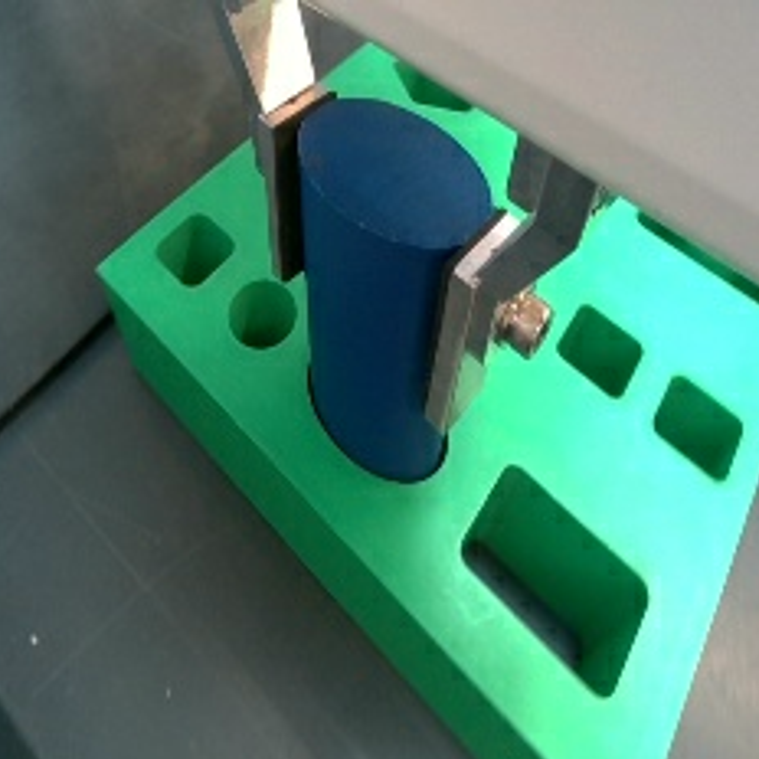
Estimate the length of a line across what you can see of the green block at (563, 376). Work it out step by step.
Real size ≈ 18.8 cm
Endpoints: (328, 584), (696, 260)
Apparent size = √((696 - 328)² + (584 - 260)²) = 490 px
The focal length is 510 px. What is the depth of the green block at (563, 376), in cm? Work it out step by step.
Depth = focal length × real size / apparent size = 510 × 18.8 / 490 = 19.6 cm
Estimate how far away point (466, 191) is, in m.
0.121
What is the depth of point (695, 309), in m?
0.208
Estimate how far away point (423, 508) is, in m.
0.168
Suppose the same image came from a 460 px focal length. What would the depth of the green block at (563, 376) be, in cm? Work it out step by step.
Depth = focal length × real size / apparent size = 460 × 18.8 / 490 = 17.6 cm
